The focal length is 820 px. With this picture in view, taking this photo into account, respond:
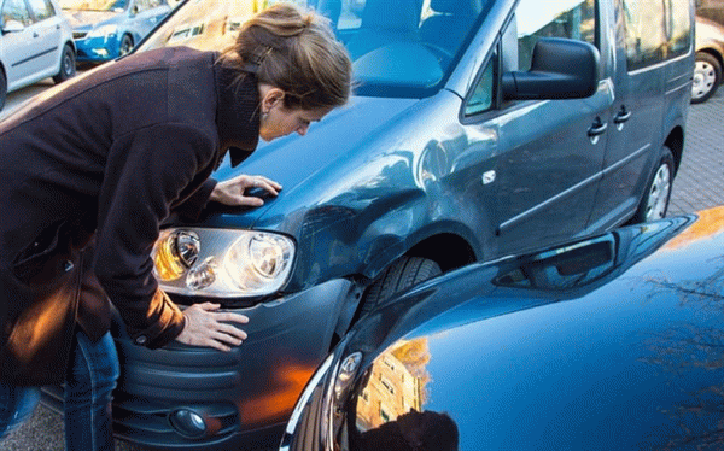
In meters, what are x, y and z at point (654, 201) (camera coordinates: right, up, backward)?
(1.67, 0.13, -4.69)

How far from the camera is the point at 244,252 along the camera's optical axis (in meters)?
2.24

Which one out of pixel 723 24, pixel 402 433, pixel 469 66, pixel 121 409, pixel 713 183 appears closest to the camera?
pixel 402 433

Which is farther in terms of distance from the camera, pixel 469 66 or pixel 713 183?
pixel 713 183

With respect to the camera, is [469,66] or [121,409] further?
[469,66]

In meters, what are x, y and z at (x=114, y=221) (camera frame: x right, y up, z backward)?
(-0.51, 0.01, -1.67)

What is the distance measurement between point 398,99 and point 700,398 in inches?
60.4

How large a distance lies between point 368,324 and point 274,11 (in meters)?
0.84

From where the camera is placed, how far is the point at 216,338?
6.91 feet

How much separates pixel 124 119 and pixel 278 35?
14.3 inches

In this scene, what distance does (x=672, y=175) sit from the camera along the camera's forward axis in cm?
491

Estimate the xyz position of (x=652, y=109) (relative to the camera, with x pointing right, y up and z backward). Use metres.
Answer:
(1.48, 0.59, -4.18)

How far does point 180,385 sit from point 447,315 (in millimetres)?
759

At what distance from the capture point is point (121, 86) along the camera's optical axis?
5.57 feet

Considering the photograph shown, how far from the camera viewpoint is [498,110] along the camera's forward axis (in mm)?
2953

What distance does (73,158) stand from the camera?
168cm

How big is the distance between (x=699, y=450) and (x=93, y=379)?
1453 mm

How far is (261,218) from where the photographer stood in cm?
223

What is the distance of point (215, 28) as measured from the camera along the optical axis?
3285 millimetres

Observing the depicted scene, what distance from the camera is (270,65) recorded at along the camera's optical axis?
1730mm

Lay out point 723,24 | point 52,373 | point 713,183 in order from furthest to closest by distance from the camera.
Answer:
point 723,24, point 713,183, point 52,373

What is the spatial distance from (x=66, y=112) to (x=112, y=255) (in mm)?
308
